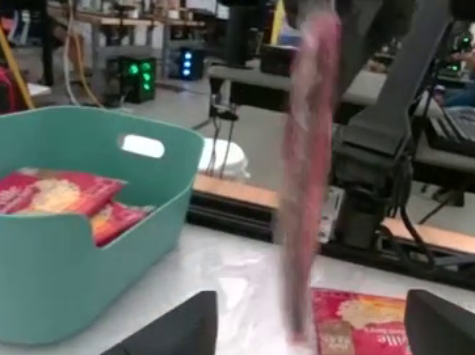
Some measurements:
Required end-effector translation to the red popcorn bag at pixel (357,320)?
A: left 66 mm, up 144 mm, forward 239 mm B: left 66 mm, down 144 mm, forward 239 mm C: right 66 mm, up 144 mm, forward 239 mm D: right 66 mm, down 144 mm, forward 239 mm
D
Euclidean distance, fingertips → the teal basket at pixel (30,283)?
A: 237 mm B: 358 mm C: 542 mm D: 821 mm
A
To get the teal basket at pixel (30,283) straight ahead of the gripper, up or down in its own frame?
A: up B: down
B
